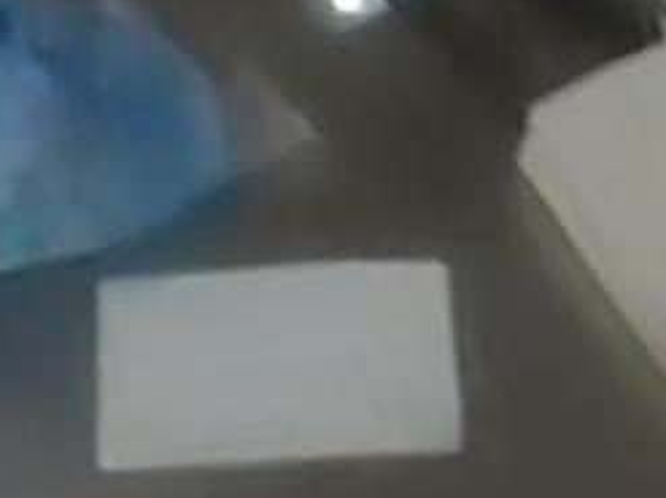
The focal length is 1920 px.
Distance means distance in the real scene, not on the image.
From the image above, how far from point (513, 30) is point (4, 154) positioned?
30.4 centimetres

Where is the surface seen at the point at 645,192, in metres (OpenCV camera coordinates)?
(0.131, -0.024, 0.809)

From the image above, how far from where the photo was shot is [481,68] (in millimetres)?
923

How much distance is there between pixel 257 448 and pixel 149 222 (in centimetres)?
10.9

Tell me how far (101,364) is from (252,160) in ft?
0.384

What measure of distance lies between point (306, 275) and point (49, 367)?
0.119 metres

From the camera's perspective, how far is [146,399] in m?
0.822

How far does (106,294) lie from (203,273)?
44 mm

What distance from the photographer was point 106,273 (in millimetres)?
846

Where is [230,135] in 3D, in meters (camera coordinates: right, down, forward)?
(-0.046, -0.051, 0.864)

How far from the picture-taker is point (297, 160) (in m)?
0.879

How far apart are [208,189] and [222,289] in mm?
48

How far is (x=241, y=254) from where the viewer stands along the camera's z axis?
86.7cm

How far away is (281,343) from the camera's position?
834 millimetres

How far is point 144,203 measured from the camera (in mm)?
827

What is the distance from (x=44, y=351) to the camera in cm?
82.9

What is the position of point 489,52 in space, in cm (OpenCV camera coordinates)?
(7.5, -9.5, 92.7)

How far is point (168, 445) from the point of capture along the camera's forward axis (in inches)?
31.97
